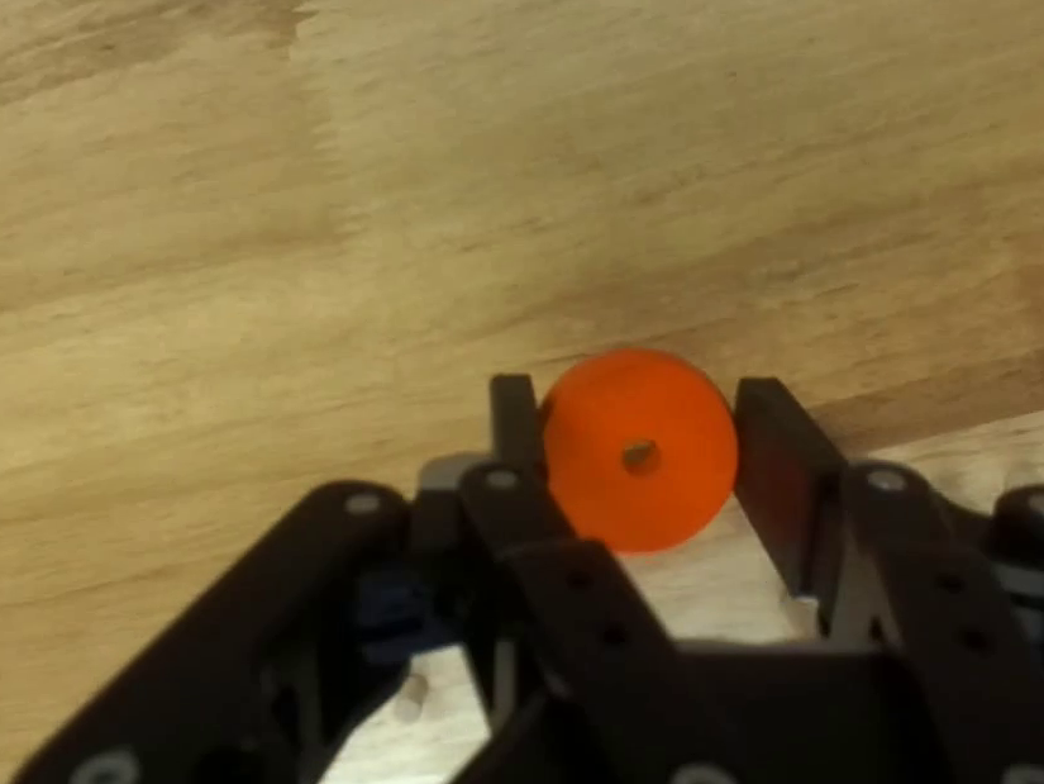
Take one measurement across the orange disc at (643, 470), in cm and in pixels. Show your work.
Real span ≈ 3.5 cm
Edge pixels: (629, 348), (653, 549)
Span in pixels = √((653 − 629)² + (549 − 348)²) = 202 px
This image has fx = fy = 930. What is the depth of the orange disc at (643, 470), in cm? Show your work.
Depth = focal length × real span ÷ span in pixels = 930 × 3.5 ÷ 202 = 16.1 cm
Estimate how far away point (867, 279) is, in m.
0.192
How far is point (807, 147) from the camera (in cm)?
19.2
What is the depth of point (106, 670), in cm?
21.9
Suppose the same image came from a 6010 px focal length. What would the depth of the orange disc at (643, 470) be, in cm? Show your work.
Depth = focal length × real span ÷ span in pixels = 6010 × 3.5 ÷ 202 = 104.1 cm
